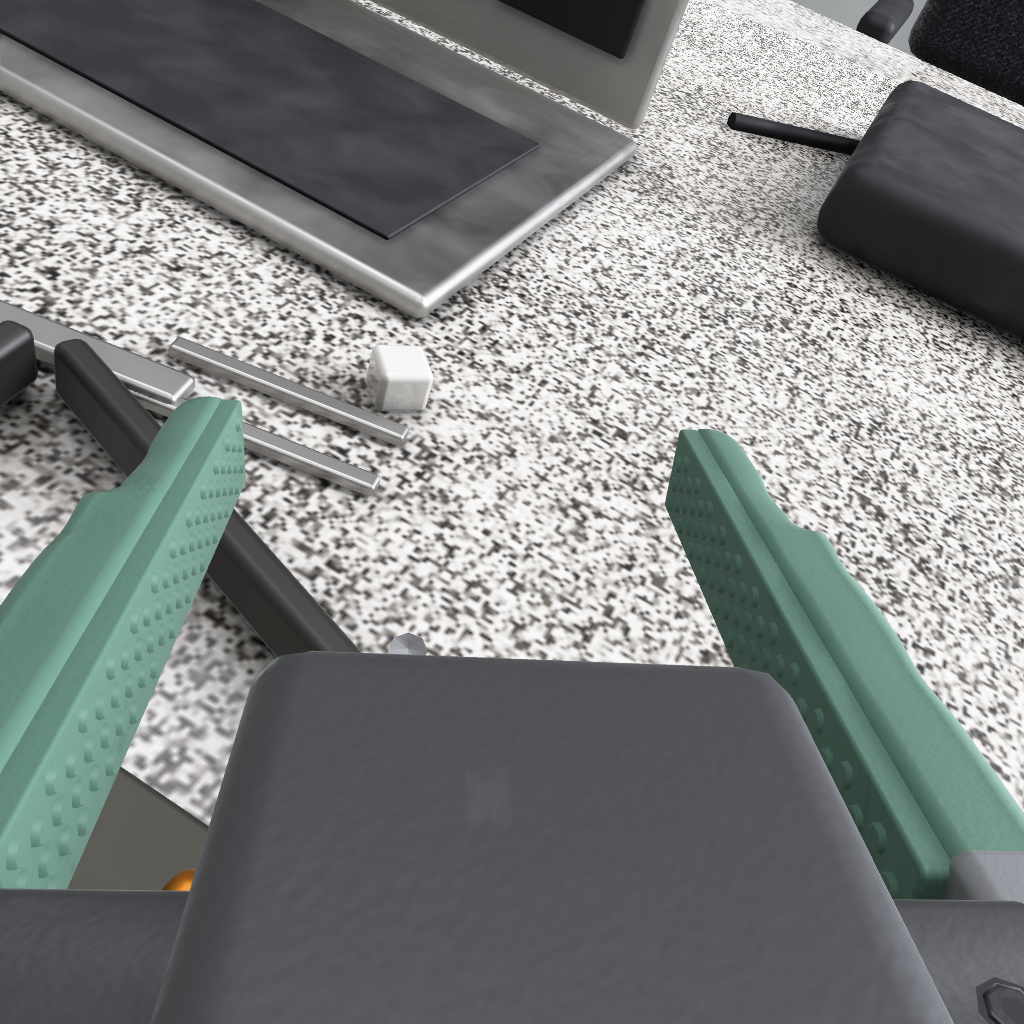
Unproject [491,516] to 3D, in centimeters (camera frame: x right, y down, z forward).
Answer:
(-0.8, 0.2, 34.2)

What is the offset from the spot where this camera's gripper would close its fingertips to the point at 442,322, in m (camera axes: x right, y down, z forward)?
(-0.024, -0.079, 0.254)

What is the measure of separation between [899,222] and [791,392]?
7.73 inches

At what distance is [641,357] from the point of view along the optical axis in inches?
17.72

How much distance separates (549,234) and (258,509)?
0.281 metres

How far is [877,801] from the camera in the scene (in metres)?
0.090

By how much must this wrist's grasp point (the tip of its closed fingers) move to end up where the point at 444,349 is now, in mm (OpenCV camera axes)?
(-22, -64, 240)

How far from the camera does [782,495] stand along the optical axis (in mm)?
403

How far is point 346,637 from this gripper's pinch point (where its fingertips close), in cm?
10.5

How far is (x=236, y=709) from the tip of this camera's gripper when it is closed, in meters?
0.133

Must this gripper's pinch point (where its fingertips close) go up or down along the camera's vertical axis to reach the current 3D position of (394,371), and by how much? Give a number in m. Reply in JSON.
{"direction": "up", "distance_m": 0.045}

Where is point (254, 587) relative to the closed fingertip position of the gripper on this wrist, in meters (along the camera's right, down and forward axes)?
(-0.067, 0.033, 0.093)

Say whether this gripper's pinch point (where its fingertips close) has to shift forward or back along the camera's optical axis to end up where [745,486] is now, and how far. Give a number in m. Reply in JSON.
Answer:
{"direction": "back", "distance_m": 0.021}

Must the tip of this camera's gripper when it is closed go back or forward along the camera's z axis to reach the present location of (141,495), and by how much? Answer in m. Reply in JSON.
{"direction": "back", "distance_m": 0.043}

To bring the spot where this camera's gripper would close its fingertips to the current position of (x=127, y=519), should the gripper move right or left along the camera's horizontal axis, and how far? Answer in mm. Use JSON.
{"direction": "left", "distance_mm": 42}

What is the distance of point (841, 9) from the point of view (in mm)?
2043

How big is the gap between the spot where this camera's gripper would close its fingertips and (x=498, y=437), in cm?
20.8

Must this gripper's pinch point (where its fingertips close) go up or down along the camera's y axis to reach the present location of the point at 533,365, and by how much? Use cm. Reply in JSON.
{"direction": "up", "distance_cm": 5.8}

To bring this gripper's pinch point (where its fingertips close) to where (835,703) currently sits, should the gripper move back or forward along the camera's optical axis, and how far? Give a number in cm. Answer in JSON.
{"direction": "back", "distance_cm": 6.7}

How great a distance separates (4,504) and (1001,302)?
57.8cm
